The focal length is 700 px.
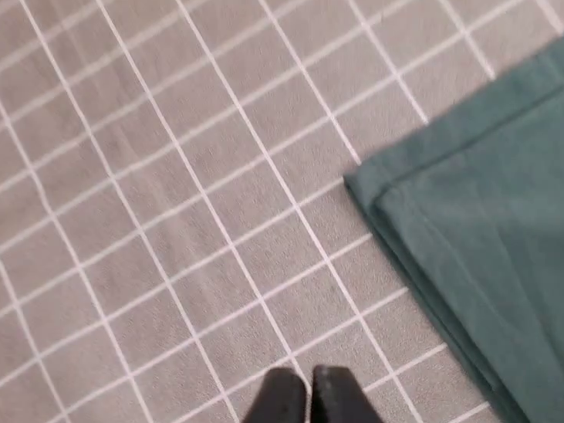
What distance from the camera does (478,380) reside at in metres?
0.385

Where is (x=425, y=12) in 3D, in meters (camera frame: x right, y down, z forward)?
(0.089, -0.123, 0.439)

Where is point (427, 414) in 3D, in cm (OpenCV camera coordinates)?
(8.2, 11.5, 39.0)

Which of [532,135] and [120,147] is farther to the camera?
[120,147]

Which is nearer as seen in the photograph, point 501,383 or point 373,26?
point 501,383

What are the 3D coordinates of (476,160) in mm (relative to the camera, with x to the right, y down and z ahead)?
(113, -30, 406)

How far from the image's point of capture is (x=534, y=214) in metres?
0.389

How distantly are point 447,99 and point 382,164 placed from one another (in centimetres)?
5.8

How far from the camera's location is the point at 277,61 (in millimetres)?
453

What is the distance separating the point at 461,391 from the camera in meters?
0.388

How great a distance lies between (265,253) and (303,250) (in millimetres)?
24

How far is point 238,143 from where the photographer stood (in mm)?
447

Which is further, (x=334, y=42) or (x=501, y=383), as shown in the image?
(x=334, y=42)

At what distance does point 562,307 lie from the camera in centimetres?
37.0

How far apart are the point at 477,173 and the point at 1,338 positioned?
0.316 meters

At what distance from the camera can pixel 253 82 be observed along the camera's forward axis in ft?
1.486

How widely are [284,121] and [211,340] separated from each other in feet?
0.474

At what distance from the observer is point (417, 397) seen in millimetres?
393

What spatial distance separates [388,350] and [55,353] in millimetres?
209

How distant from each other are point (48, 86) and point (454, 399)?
33.3 cm

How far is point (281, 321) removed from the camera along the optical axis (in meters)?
0.417
